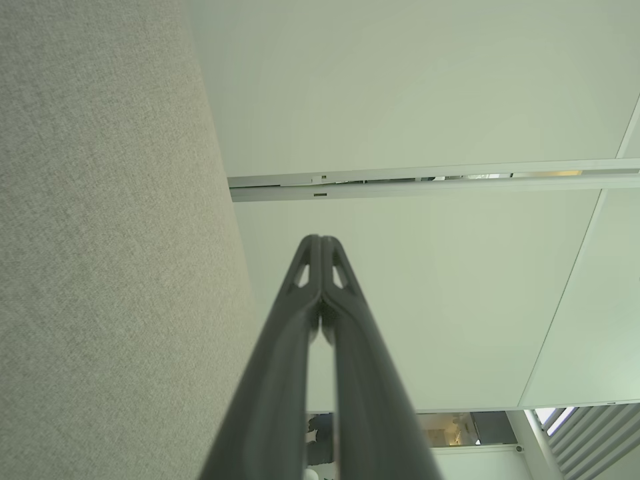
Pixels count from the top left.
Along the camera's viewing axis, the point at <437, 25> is 63.9 cm out.
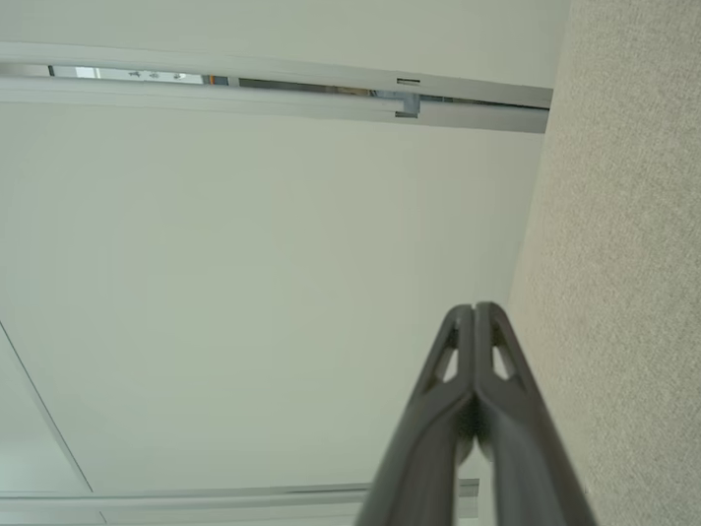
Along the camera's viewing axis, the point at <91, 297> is 103.0 cm out.
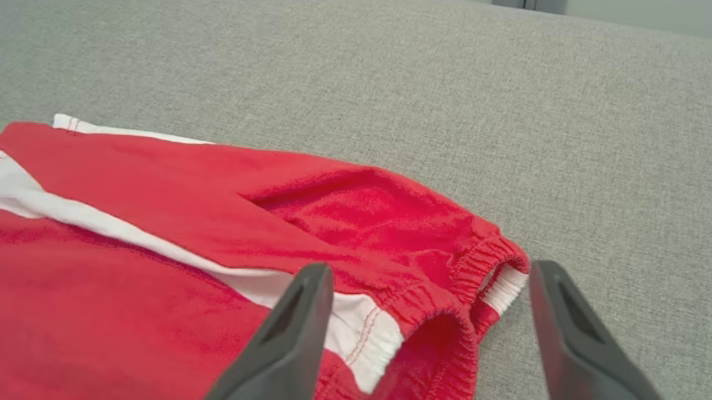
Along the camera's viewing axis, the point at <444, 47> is 36.0 cm out.
